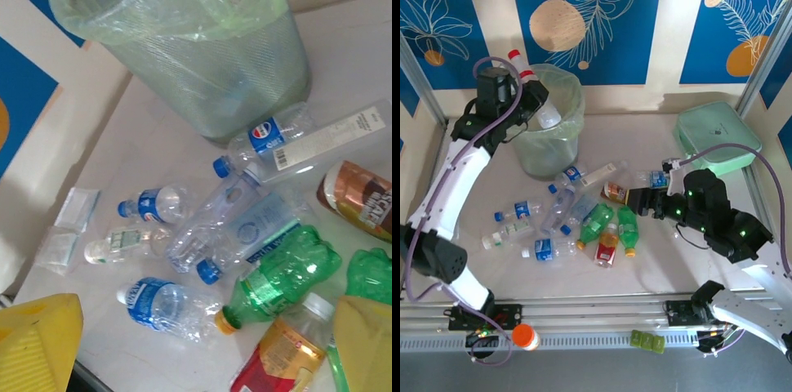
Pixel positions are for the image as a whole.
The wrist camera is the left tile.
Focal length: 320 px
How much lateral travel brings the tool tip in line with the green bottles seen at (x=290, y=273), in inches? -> right 3.5 inches
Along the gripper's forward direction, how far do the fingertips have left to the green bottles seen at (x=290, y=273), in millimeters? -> around 193 millimeters
